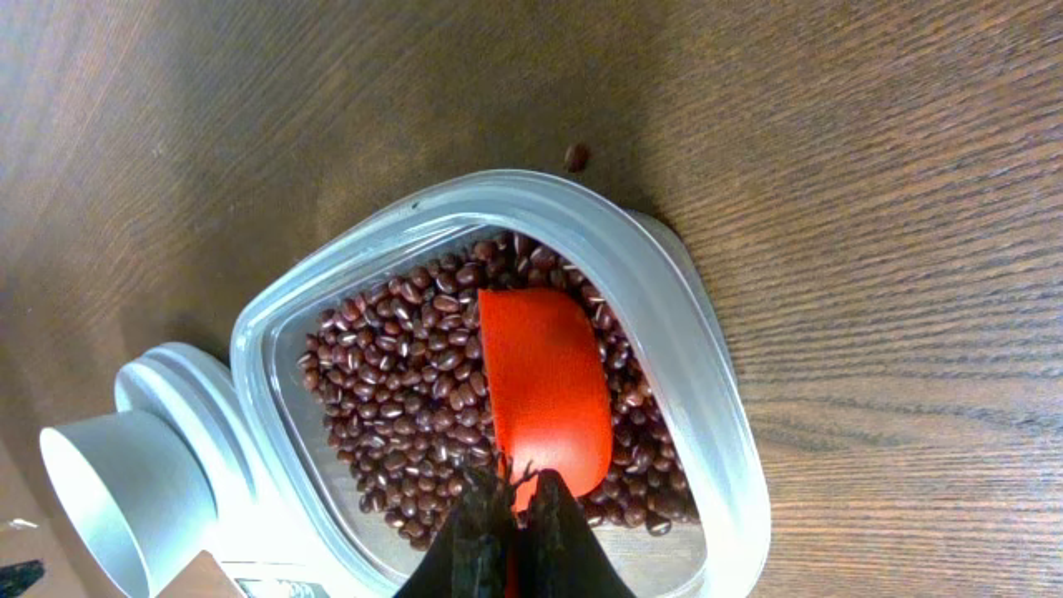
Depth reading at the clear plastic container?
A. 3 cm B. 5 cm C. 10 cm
C
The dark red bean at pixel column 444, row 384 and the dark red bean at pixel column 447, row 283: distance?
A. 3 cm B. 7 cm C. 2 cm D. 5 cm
A
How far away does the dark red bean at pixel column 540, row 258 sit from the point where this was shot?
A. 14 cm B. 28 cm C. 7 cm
A
